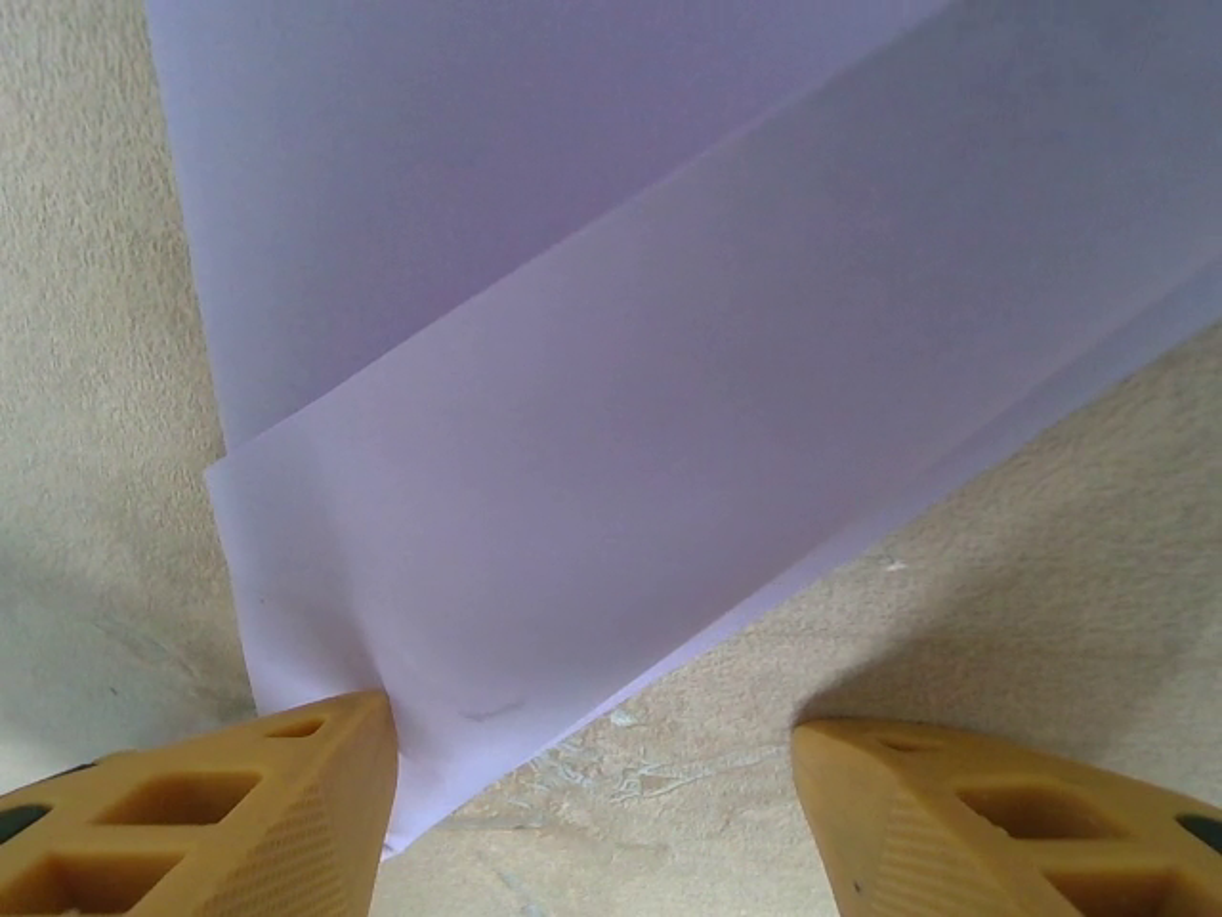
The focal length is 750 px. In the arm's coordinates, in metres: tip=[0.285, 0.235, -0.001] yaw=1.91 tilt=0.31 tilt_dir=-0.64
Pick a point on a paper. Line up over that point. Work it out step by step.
Paper: at (625, 447)
Spot straight below the gripper: (615, 713)
Gap right in the picture ~ 0.002 m
Gap up in the picture ~ 0.046 m
Picture right, in the arm's axes = (cos(yaw), sin(yaw)) = (cos(1.91), sin(1.91)) = (-0.333, 0.943)
Picture up, in the arm's axes = (-sin(yaw), cos(yaw)) = (-0.943, -0.333)
Move = gap right * picture right + gap up * picture up = 0.002 * (-0.333, 0.943) + 0.046 * (-0.943, -0.333) = (-0.044, -0.013) m
New position = tip + move = (0.285, 0.235) + (-0.044, -0.013) = (0.241, 0.222) m
Length of the move = sqrt((-0.044)**2 + (-0.013)**2) = 0.046 m
Already lined up (within 0.02 m)? 0.046 >= 0.02, so no
